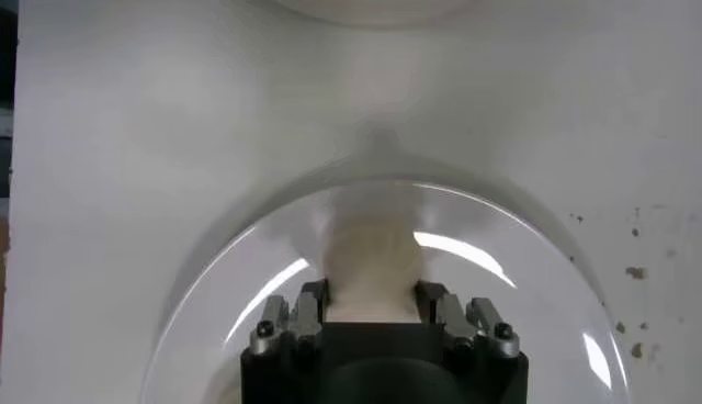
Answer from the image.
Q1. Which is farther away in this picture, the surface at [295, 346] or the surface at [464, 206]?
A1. surface at [464, 206]

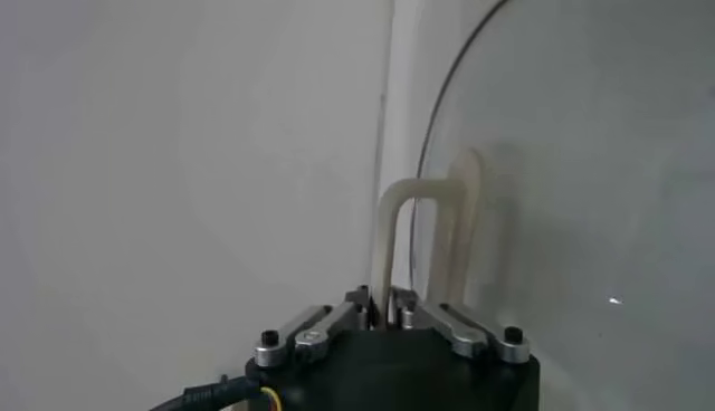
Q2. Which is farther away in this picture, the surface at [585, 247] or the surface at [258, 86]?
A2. surface at [258, 86]

